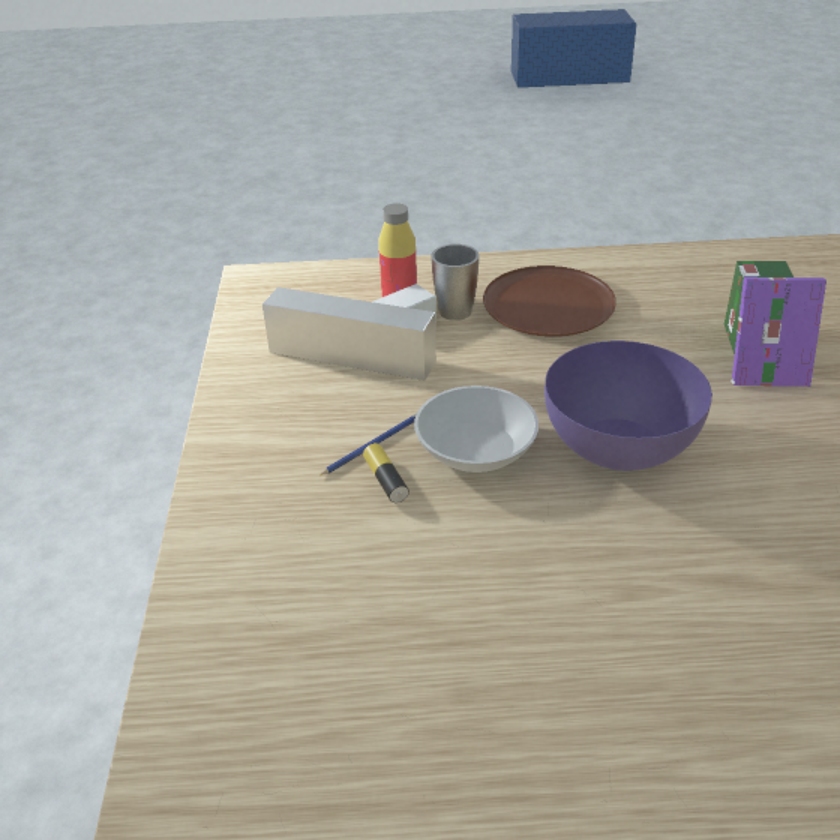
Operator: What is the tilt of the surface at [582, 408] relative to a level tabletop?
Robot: 45 deg
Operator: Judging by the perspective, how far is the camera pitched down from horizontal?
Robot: 38 deg
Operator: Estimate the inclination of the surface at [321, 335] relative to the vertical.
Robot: 0 deg
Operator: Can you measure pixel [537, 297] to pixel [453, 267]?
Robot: 14 centimeters
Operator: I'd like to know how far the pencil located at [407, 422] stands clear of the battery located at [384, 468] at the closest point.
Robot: 1 centimeter
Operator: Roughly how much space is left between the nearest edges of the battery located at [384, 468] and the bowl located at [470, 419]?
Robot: 3 centimeters
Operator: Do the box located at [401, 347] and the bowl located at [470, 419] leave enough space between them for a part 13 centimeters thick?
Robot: no
